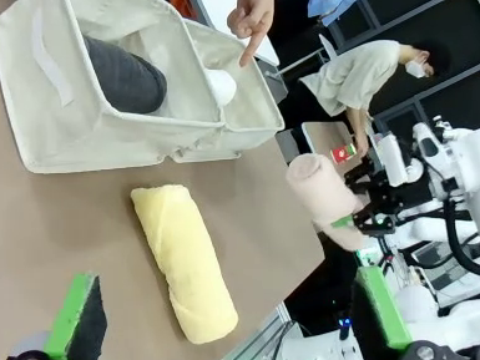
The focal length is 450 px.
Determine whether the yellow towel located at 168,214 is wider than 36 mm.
yes

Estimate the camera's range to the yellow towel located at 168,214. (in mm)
581 mm

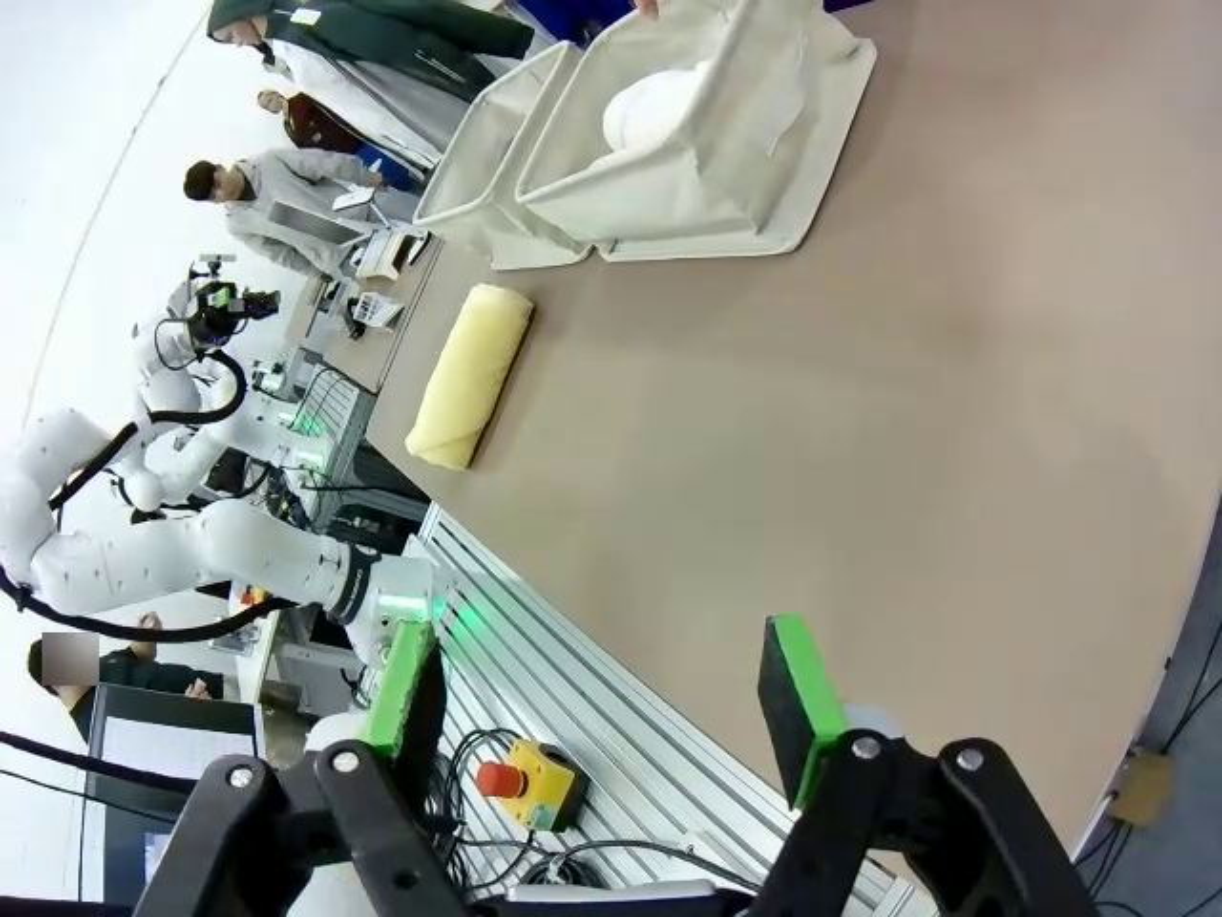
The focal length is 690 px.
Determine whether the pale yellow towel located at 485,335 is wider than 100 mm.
no

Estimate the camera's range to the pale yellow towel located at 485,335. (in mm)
745 mm

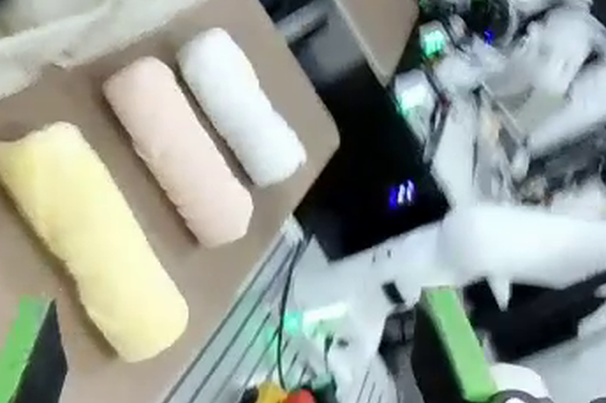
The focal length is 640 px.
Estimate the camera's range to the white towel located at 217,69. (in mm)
797 mm

